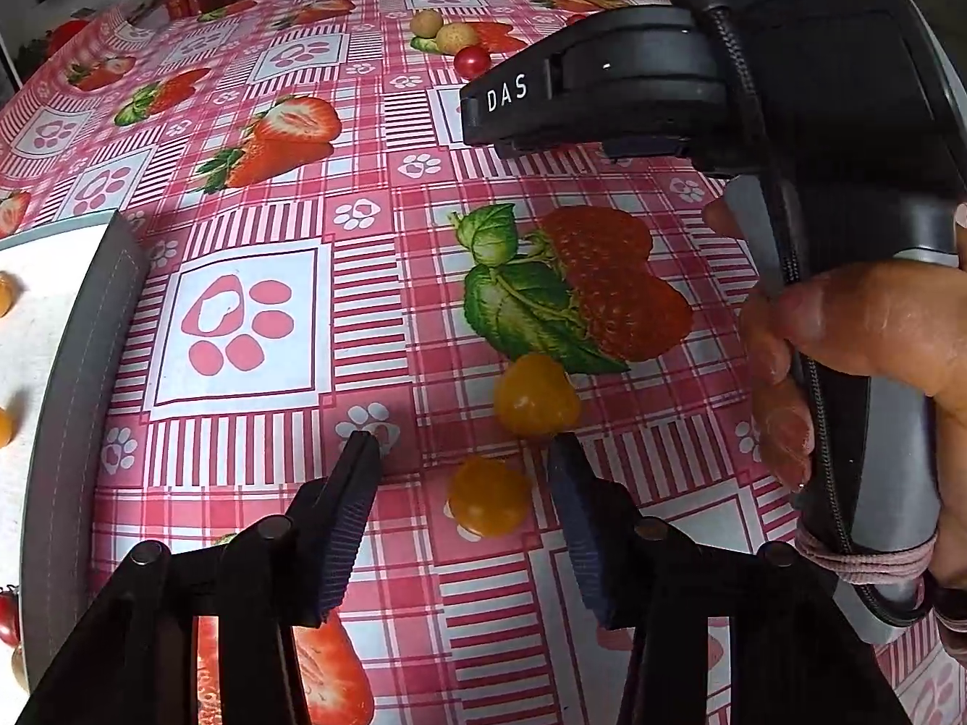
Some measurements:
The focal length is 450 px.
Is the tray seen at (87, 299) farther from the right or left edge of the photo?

right

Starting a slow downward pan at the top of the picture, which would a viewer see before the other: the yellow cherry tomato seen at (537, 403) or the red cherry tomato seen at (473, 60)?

the red cherry tomato

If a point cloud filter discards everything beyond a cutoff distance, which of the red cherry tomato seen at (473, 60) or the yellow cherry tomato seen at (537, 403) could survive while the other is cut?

the yellow cherry tomato

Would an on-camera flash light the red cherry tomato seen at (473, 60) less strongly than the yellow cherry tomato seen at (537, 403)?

yes

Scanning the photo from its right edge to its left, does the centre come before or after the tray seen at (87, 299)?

before

